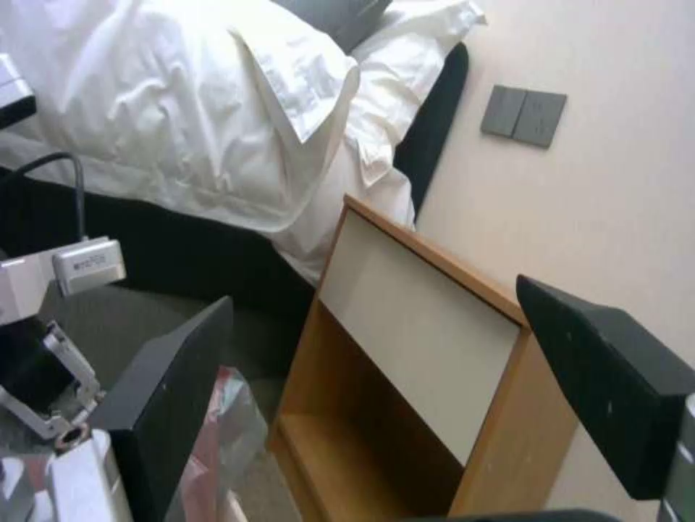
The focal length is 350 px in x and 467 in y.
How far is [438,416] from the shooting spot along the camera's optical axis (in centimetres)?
48.2

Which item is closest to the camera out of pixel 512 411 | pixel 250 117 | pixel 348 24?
pixel 512 411

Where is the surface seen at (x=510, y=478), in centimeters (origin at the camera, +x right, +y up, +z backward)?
(24.1, -23.9, -52.1)

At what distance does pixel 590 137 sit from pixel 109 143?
0.841m

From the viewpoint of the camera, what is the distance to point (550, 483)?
2.171 feet

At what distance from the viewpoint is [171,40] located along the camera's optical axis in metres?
0.491

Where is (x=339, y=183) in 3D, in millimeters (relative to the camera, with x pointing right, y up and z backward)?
(-18, 128, -743)

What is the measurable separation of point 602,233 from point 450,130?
42.0cm

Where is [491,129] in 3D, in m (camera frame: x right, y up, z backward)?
(0.349, 0.246, -0.857)

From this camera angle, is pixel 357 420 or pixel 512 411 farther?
pixel 357 420

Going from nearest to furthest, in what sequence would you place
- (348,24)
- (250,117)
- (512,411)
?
(512,411) < (250,117) < (348,24)

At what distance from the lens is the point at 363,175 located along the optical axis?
78.7 cm

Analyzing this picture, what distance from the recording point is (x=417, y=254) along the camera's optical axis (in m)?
0.540

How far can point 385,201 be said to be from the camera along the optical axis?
0.857 metres

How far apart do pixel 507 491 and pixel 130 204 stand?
678 mm

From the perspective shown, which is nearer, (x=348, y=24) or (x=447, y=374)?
(x=447, y=374)

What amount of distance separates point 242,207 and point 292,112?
0.506ft

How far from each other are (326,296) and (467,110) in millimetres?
542

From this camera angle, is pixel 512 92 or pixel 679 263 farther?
pixel 512 92

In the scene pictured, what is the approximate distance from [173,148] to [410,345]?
1.364 feet

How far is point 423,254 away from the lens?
51.4 centimetres

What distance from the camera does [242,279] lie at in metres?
0.725

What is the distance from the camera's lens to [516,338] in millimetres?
419
